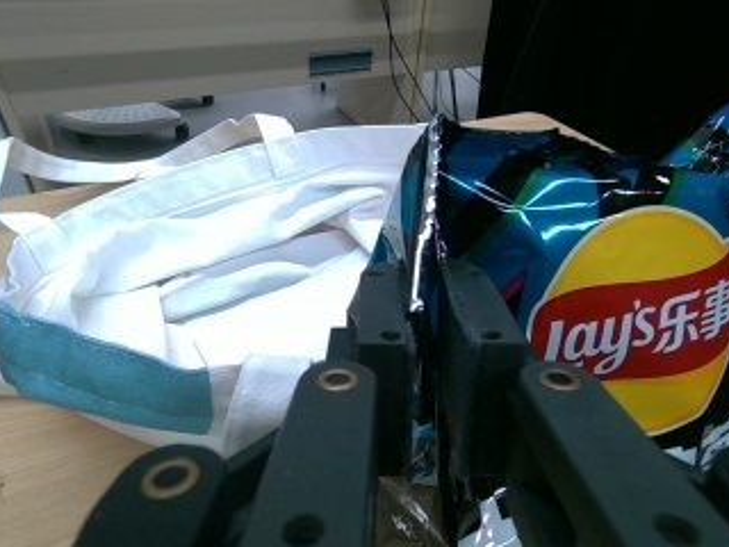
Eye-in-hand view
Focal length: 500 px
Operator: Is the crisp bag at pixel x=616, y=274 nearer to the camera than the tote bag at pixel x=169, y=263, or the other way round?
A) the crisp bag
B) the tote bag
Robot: A) the crisp bag
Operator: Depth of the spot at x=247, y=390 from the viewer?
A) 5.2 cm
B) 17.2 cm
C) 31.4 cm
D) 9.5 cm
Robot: B) 17.2 cm
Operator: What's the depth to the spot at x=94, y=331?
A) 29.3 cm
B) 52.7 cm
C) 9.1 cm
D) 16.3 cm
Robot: A) 29.3 cm
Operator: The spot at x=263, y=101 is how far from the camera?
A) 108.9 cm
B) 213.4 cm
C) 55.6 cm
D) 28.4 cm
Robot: B) 213.4 cm
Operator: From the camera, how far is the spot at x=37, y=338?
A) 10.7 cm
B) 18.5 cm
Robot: B) 18.5 cm
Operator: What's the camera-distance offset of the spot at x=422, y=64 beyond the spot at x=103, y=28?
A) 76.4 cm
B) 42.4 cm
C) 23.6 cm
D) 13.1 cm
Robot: B) 42.4 cm
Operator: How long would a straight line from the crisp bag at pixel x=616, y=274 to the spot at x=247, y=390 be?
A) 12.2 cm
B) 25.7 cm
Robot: A) 12.2 cm
